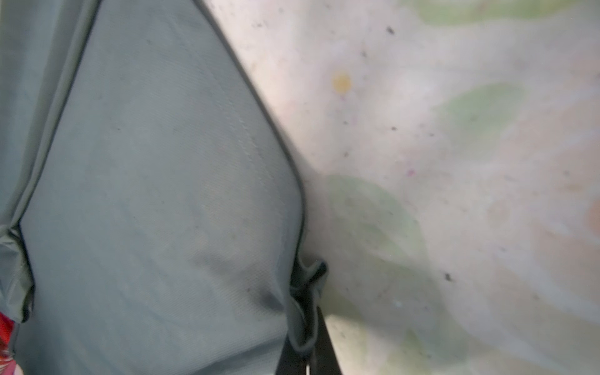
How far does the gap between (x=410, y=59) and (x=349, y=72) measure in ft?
0.067

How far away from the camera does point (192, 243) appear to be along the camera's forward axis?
123 mm

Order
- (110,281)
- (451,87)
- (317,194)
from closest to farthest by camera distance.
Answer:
(451,87) < (317,194) < (110,281)

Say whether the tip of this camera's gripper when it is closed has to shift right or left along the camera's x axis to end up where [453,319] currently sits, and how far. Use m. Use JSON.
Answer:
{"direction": "right", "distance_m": 0.055}

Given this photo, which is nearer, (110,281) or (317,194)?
(317,194)

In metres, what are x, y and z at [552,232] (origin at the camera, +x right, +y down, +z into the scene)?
(0.073, 0.010, 0.062)

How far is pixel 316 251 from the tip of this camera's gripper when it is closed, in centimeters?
2.7

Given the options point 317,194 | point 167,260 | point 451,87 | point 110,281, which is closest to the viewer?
point 451,87

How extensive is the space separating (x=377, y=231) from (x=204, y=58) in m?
0.109

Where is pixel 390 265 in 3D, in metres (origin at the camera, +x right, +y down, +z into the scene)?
(0.034, 0.026, 0.083)

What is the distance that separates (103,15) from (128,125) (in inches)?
2.41

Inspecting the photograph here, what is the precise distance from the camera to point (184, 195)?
0.398 feet

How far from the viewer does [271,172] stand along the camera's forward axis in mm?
96

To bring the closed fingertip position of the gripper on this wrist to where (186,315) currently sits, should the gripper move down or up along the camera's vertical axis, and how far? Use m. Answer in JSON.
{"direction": "down", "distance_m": 0.022}

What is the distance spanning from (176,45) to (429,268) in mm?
150

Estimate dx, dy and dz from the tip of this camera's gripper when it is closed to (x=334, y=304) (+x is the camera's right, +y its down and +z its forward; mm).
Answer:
(15, -4, 1)

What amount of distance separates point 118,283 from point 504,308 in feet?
0.801

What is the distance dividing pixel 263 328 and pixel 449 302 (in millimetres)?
88

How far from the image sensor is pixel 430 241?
76 mm

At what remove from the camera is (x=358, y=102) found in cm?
7.9

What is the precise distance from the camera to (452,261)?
7.4 centimetres

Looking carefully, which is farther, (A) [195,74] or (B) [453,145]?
(A) [195,74]

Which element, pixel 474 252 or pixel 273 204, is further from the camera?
pixel 273 204

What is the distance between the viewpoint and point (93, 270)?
0.190 metres

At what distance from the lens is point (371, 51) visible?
0.074 m

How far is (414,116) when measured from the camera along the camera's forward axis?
0.236ft

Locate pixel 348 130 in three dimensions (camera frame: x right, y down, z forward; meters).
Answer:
(0.017, -0.023, 0.082)
